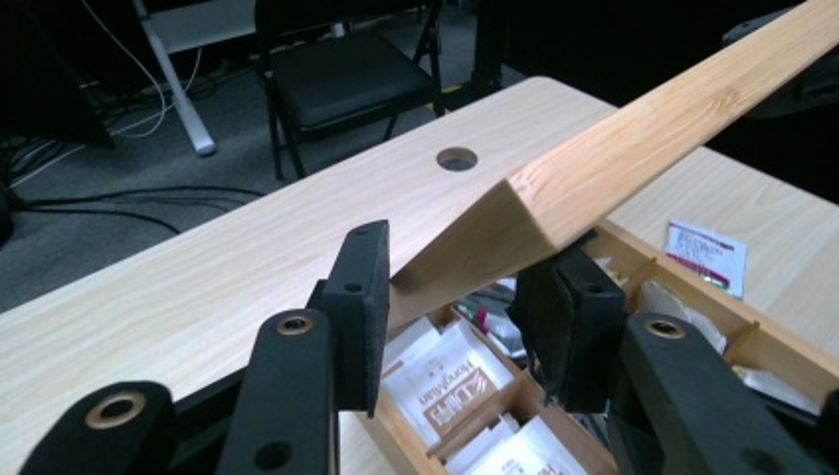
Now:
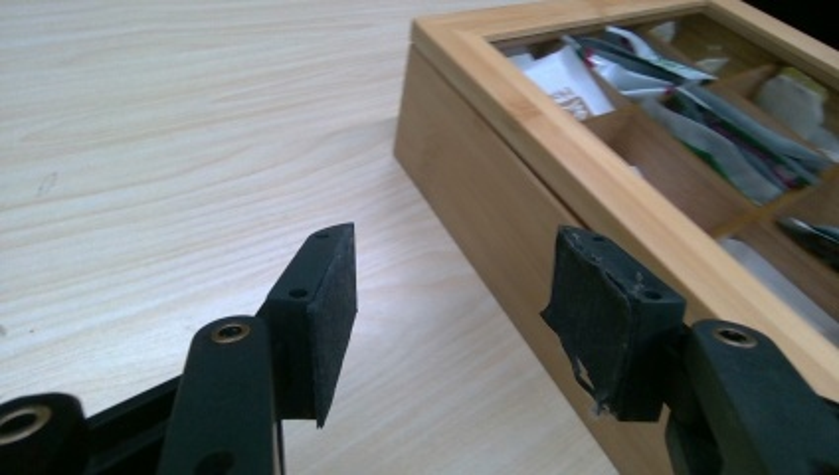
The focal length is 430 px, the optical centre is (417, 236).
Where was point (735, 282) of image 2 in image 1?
out of view
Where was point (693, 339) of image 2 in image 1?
on the gripper
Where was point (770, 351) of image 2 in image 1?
on the gripper
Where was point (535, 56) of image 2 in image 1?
[440, 325]
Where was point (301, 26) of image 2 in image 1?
[259, 275]
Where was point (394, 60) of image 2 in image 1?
hidden
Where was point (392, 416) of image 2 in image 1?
out of view
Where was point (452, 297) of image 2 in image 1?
out of view
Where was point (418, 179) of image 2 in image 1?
[372, 435]
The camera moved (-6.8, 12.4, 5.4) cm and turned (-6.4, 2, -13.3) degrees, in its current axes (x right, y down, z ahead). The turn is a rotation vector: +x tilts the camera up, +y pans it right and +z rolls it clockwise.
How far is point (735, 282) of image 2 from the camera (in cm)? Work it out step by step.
Match in image 1: out of view, so can't triangulate
Depth by eye ≈ 12.6 cm
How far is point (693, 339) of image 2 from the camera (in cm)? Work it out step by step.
Match in image 1: it moves with the camera, so can't triangulate
Depth by eye ≈ 6.7 cm
